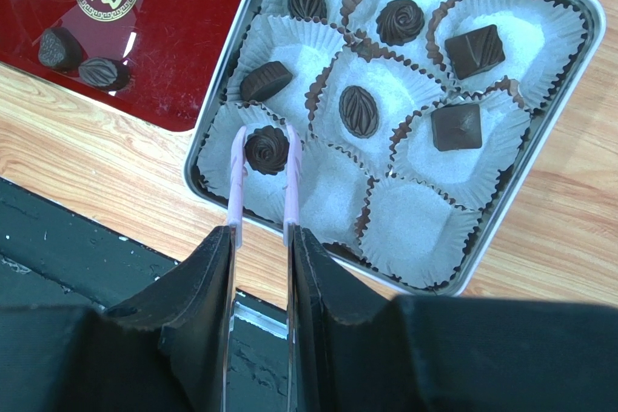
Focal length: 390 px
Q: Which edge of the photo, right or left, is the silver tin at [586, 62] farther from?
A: left
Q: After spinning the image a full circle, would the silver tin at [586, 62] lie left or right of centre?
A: right
